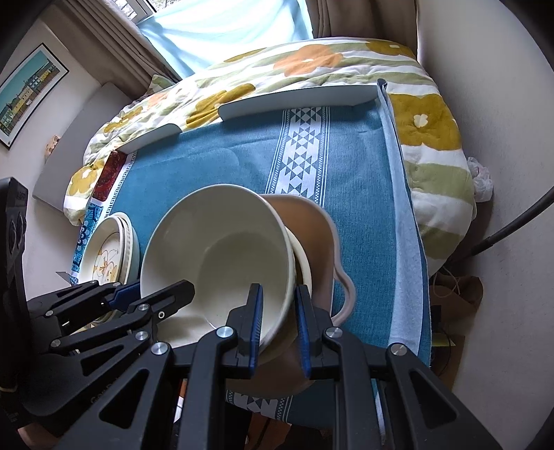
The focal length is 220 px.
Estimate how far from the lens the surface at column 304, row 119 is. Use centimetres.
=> 28.0
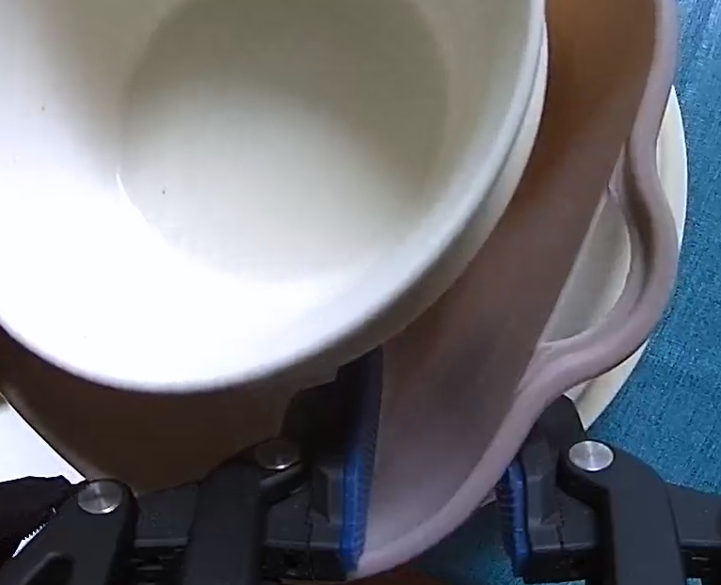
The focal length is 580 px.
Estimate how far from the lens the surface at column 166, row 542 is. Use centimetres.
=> 7.4
